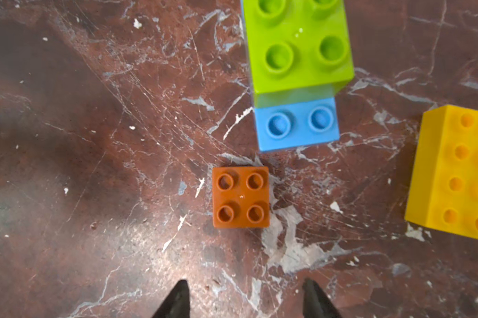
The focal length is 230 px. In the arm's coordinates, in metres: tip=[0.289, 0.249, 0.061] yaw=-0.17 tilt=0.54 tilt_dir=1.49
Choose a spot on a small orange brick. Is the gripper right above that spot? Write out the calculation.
Small orange brick: at (241, 196)
Going straight down, the gripper lands at: (251, 249)
Error right in the picture ≈ -0.005 m
Error up in the picture ≈ 0.032 m
Picture right, in the arm's axes = (cos(yaw), sin(yaw)) = (cos(-0.17), sin(-0.17)) = (0.986, -0.169)
Picture up, in the arm's axes = (-sin(yaw), cos(yaw)) = (0.169, 0.986)
Move = error right * picture right + error up * picture up = -0.005 * (0.986, -0.169) + 0.032 * (0.169, 0.986) = (0.000, 0.032) m
Goal = tip + move = (0.289, 0.249) + (0.000, 0.032) = (0.289, 0.281) m
Length of the move = sqrt(0.000^2 + 0.032^2) = 0.032 m
Lined up (within 0.02 m)? 0.032 >= 0.02, so no
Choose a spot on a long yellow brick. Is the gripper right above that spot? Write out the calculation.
Long yellow brick: at (457, 170)
Going straight down, the gripper lands at: (251, 249)
Error right in the picture ≈ 0.111 m
Error up in the picture ≈ 0.046 m
Picture right, in the arm's axes = (cos(yaw), sin(yaw)) = (cos(-0.17), sin(-0.17)) = (0.986, -0.169)
Picture up, in the arm's axes = (-sin(yaw), cos(yaw)) = (0.169, 0.986)
Move = error right * picture right + error up * picture up = 0.111 * (0.986, -0.169) + 0.046 * (0.169, 0.986) = (0.117, 0.027) m
Goal = tip + move = (0.289, 0.249) + (0.117, 0.027) = (0.406, 0.276) m
Length of the move = sqrt(0.117^2 + 0.027^2) = 0.120 m
Lined up (within 0.02 m)? 0.120 >= 0.02, so no
